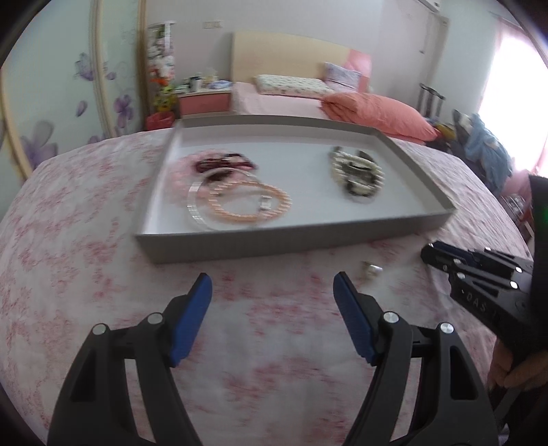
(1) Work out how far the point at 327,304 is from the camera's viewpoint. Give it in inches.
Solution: 5.5in
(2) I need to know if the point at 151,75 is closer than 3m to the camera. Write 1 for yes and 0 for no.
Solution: 1
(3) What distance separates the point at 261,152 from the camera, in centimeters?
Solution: 25.9cm
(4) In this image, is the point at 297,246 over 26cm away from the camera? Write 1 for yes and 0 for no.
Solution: 0
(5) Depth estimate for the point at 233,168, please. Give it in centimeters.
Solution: 20.6cm
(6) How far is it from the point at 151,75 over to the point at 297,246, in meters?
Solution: 2.099m
